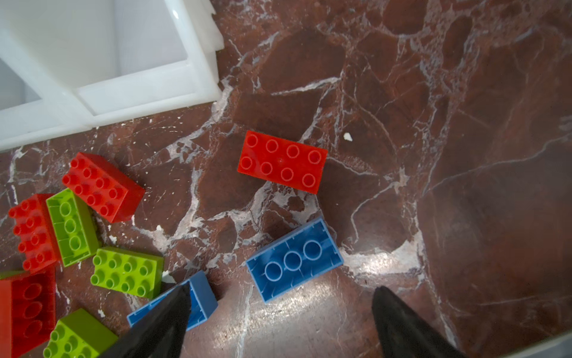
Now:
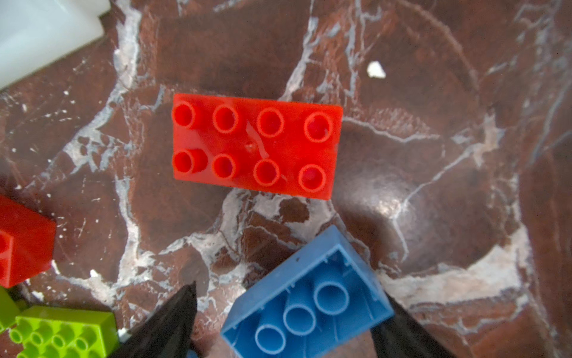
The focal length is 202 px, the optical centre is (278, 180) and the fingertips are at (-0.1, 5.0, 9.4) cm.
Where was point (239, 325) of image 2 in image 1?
[257, 258]
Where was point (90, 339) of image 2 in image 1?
[149, 269]
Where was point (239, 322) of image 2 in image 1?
[258, 256]
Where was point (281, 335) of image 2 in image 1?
[281, 269]
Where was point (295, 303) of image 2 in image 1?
[291, 250]
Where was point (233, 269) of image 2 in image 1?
[253, 236]
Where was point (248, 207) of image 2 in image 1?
[270, 198]
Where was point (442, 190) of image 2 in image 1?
[378, 204]
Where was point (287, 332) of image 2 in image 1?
[284, 268]
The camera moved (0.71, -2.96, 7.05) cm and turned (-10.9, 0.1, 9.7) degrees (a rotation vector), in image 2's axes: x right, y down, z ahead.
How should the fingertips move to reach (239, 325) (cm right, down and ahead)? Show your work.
Match in image 1: (257, 258)
Lens distortion: small
Without the rotation = (257, 258) rotated by (10.9, -0.1, -9.7) degrees = (267, 219)
Parallax in y = 219 - 325 = -106 px
Pixels from centre = 219 - 180 = 39 px
Depth = (focal length · move down - pixels from centre · move ahead) / parallax = (202 · (-2.96) - 39 · 7.05) / (-106) = (-597.92 - 274.95) / (-106) = -872.87 / (-106) = 8.2 cm
Right of the camera ≈ -1.6 cm
Down from the camera ≈ 5.6 cm
From the fingertips = (right, down, depth) - fingertips = (-1.6, 5.6, 8.2) - (-0.1, 5.0, 9.4) = (-1.5, 0.6, -1.2) cm
Is that point where the fingertips would close? yes
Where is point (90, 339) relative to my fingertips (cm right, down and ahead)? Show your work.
Match in image 1: (149, 269)
Lens distortion: small
Without the rotation = (149, 269) rotated by (10.9, -0.1, -9.7) degrees = (170, 245)
Parallax in y = 245 - 339 = -94 px
Pixels from centre = 245 - 180 = 65 px
Depth = (focal length · move down - pixels from centre · move ahead) / parallax = (202 · (-2.96) - 65 · 7.05) / (-94) = (-597.92 - 458.25) / (-94) = -1056.17 / (-94) = 11.2 cm
Right of the camera ≈ -10.5 cm
Down from the camera ≈ 8.3 cm
From the fingertips = (right, down, depth) - fingertips = (-10.5, 8.3, 11.2) - (-0.1, 5.0, 9.4) = (-10.4, 3.3, 1.8) cm
Is that point where the fingertips would close? no
